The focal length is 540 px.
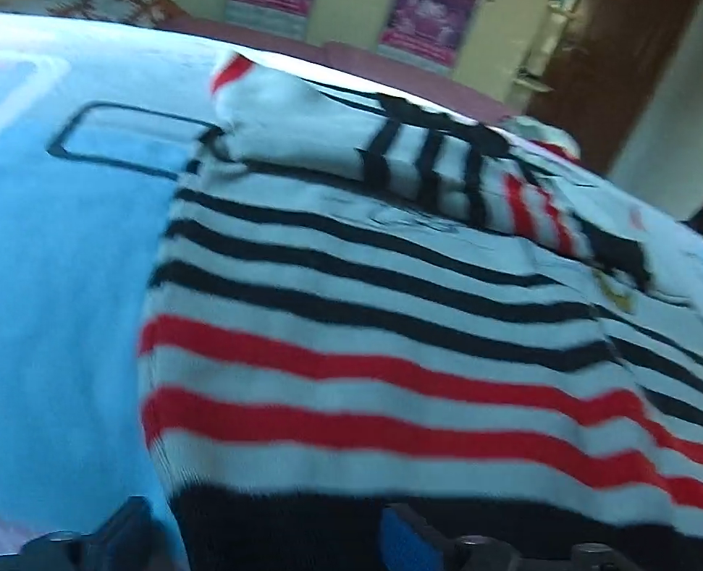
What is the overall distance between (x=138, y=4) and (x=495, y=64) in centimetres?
190.4

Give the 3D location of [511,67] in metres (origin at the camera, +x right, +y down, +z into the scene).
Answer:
(0.906, -1.218, 2.748)

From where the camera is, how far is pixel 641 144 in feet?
11.33

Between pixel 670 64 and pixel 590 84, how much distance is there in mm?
703

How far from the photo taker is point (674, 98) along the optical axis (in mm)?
3146

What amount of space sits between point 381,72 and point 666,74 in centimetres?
265.2

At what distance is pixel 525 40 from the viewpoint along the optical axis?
264.4cm

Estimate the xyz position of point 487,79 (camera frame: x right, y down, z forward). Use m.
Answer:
(0.768, -1.145, 2.779)

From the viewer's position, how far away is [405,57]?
2.68 meters

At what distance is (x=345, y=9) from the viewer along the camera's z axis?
249.7 cm

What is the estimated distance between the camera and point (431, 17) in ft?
8.36

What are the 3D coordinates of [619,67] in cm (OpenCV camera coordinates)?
(185.4, -153.7, 317.1)

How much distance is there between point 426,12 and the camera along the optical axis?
99.70 inches

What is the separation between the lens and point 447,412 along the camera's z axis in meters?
0.20

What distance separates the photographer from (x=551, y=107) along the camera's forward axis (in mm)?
3351
